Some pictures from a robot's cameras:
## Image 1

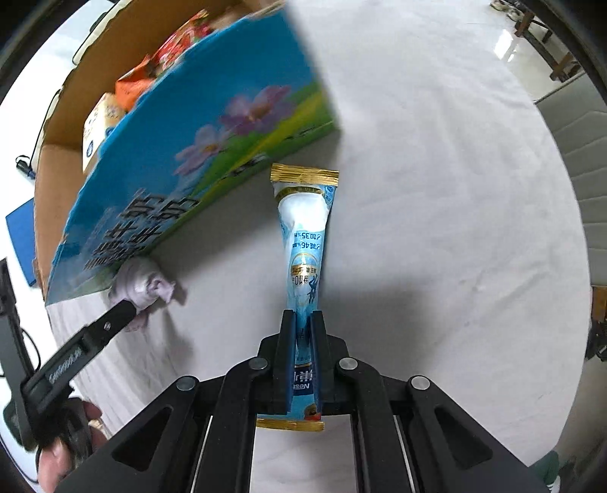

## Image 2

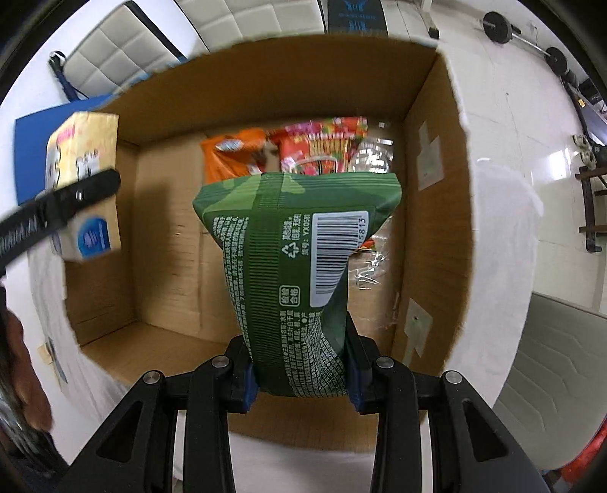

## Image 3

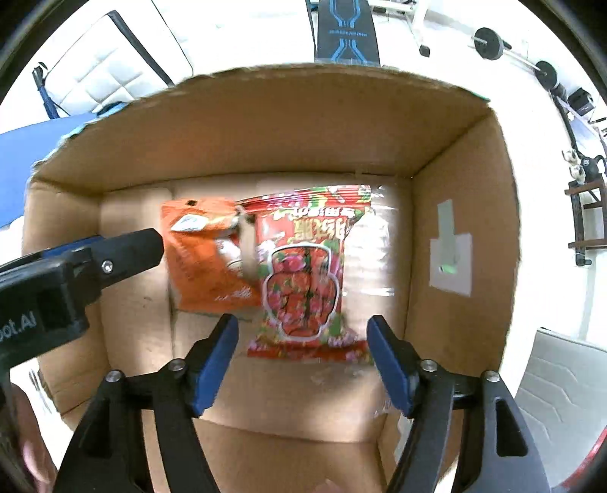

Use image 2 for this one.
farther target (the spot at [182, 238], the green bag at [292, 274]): the spot at [182, 238]
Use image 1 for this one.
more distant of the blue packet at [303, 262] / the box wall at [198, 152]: the blue packet
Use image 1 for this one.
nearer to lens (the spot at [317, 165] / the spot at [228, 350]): the spot at [317, 165]
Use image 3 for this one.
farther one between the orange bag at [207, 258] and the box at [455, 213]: the orange bag
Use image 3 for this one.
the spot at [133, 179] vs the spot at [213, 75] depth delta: 10 centimetres
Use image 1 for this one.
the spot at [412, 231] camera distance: 10 centimetres
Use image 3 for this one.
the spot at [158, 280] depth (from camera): 18 centimetres
